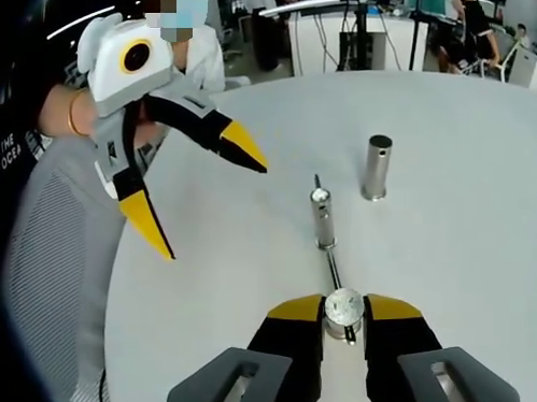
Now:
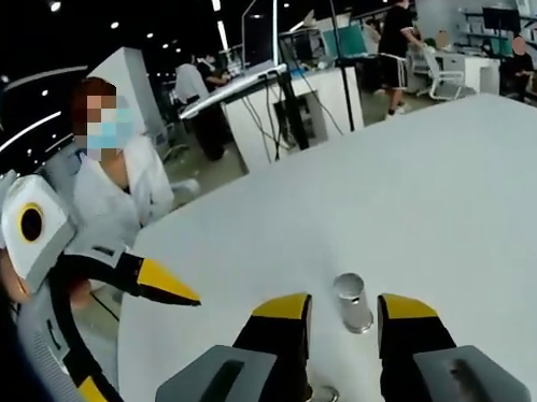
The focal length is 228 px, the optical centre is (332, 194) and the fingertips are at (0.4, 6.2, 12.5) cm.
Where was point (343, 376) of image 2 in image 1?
[349, 237]
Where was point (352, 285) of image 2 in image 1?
[381, 143]
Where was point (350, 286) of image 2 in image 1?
[379, 143]
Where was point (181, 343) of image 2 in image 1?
[210, 201]
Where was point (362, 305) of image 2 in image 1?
[383, 168]
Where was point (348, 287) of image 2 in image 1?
[378, 144]
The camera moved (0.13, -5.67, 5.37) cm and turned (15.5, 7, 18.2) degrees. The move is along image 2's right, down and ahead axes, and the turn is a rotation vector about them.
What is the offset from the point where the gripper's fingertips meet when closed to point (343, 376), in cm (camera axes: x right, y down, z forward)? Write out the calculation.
Same point in image 1: (349, 237)
Lens distortion: too large to triangulate
Depth ≈ 13.3 cm
Right of the camera ≈ 0.9 cm
Down from the camera ≈ 13.9 cm
From the fingertips = (right, down, depth) − fingertips = (0.9, 13.9, 13.3) − (0.4, 6.2, 12.5) = (0.5, 7.7, 0.8) cm
Would closing now pinch that exact spot? no
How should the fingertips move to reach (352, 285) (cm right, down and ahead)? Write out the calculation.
Same point in image 1: (381, 143)
Lens distortion: too large to triangulate
Depth ≈ 13.5 cm
Right of the camera ≈ 1.3 cm
Down from the camera ≈ 5.7 cm
From the fingertips = (right, down, depth) − fingertips = (1.3, 5.7, 13.5) − (0.4, 6.2, 12.5) = (0.9, -0.5, 1.0) cm
Would closing now pinch that exact spot? maybe
